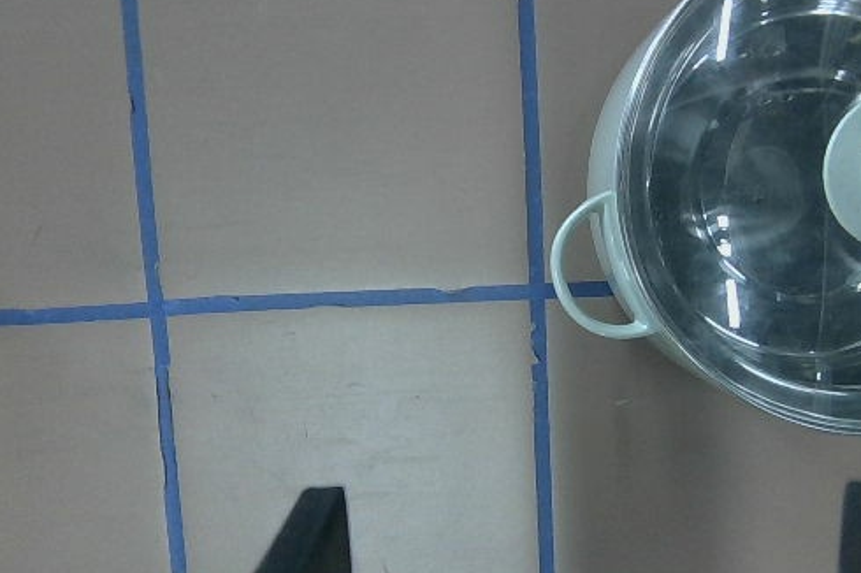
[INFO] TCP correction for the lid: right: 0.114m / up: 0.046m
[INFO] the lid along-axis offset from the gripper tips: 0.196m
